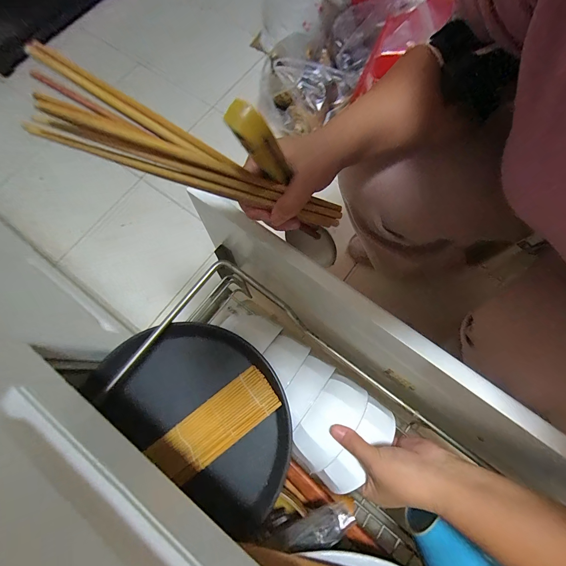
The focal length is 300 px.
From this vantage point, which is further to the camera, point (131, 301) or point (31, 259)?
point (131, 301)

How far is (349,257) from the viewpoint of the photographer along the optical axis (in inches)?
28.53

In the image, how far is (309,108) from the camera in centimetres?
72.1

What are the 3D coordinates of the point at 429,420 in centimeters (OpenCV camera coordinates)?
(18.9, 17.7, 38.5)

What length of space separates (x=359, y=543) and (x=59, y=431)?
0.359m

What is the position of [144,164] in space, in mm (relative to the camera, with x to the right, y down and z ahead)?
(-92, -79, 199)

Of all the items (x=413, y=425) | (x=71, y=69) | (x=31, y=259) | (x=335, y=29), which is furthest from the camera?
(x=335, y=29)

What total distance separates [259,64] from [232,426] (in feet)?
3.278

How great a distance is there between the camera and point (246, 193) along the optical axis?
0.782 ft

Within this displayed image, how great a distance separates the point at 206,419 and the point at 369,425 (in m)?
0.189

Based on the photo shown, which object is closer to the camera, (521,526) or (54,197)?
(521,526)

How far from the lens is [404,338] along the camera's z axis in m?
0.283

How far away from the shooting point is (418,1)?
59.9 centimetres

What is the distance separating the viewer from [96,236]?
2.493ft

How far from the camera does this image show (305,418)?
351 millimetres

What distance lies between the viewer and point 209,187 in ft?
0.742

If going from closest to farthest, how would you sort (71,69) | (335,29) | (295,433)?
(71,69) < (295,433) < (335,29)

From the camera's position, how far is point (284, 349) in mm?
399

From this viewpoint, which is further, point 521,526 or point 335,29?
point 335,29

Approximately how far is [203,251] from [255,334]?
0.401m

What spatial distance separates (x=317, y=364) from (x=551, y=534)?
24.7 centimetres

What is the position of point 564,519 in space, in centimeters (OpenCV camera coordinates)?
(21.9, 18.4, 23.3)

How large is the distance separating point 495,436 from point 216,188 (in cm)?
42.0
